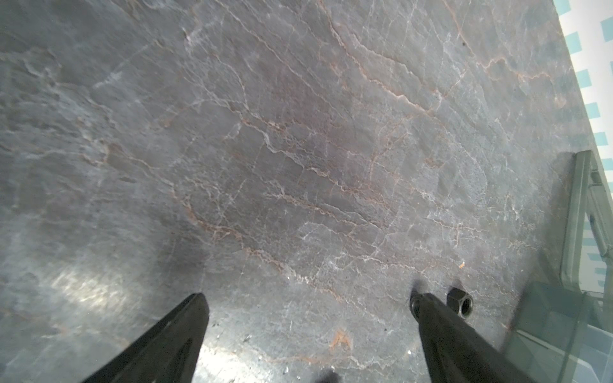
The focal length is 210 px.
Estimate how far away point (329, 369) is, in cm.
14.6
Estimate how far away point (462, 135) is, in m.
0.20
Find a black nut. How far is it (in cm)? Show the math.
Location: (458, 298)
Opposite edges: (448, 294), (472, 310)
Size in pixels = sqrt((472 - 448)^2 + (310 - 294)^2) = 29 px
Actual size: about 2.6 cm
Distance from the camera = focal length * actual size / size in pixels = 210 * 2.6 / 29 = 18.8 cm
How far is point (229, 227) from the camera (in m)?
0.12
